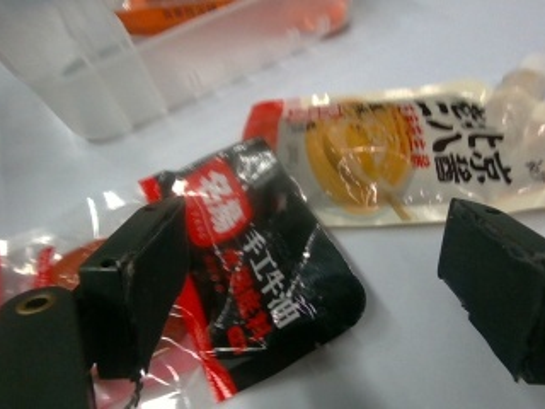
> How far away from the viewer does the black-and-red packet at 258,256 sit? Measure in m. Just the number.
0.154
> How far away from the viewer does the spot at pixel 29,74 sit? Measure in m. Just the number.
0.194
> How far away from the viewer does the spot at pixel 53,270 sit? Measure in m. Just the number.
0.158
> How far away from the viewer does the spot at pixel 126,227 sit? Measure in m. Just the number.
0.083
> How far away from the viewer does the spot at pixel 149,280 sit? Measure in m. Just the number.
0.077
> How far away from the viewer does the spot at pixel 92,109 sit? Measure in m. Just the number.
0.216
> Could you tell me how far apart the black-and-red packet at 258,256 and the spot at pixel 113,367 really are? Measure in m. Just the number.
0.087
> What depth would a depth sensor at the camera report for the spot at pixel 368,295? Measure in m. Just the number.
0.152
